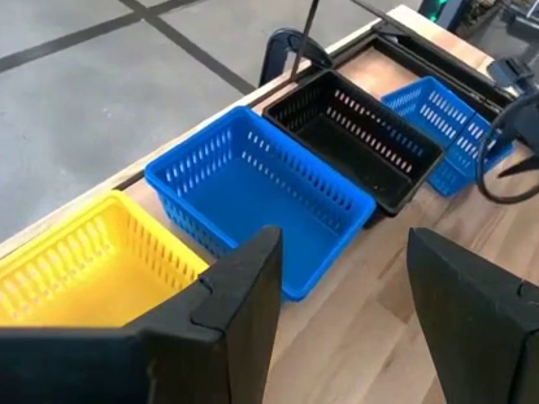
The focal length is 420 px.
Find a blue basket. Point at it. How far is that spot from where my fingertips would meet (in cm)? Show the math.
Where the fingertips would meet: pixel (353, 247), depth ≈ 11.0 cm
Blue basket: pixel (238, 181), depth ≈ 40.9 cm
Ahead = object depth - fingertip depth = 40.9 - 11.0 = 29.9 cm
Right of the fingertips ≈ -8.4 cm
Down from the fingertips ≈ -1.2 cm
Distance = √(ahead² + right² + down²) = √(29.9² + (-8.4)² + (-1.2)²) = 31.1 cm
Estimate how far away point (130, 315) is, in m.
0.31
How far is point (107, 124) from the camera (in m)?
1.63
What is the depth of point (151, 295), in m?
0.33
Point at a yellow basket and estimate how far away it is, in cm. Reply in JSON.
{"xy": [105, 265], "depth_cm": 32.9}
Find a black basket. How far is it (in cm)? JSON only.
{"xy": [327, 113], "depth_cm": 52.1}
